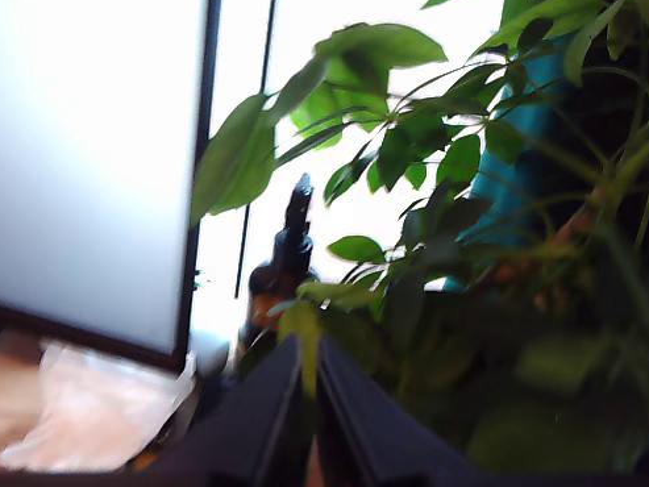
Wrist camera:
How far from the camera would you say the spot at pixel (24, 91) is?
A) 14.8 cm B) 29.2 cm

B

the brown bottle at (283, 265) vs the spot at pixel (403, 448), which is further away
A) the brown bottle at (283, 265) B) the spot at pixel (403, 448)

A

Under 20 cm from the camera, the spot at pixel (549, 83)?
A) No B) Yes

A

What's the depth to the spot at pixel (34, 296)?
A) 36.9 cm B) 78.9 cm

A

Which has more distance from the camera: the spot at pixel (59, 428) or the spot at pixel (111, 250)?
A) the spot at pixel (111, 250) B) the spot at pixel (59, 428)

B

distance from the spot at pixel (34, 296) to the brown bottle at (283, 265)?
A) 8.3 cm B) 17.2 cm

B

